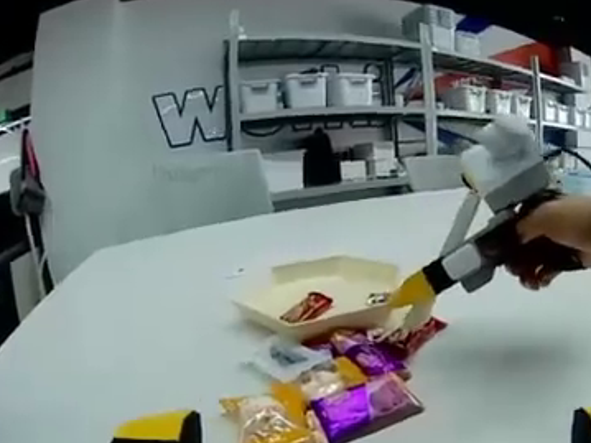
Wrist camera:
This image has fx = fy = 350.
### What's the 3D distance the point at 265,284 to the point at 162,83?
Roughly 2.60 m.

### From the camera's point of view, how much farther is the point at 232,94 than the point at 265,284?
Roughly 1.63 m.

### How far away does the point at 162,83 sit from the point where this was shot?
Roughly 2.53 m.

### What's the camera depth reading for the point at 119,183?
Roughly 2.47 m.

### Need depth of the point at 209,125 from the camera.
Roughly 2.70 m.

### Find the distance between the point at 97,201 and the camera.
Roughly 2.37 m.

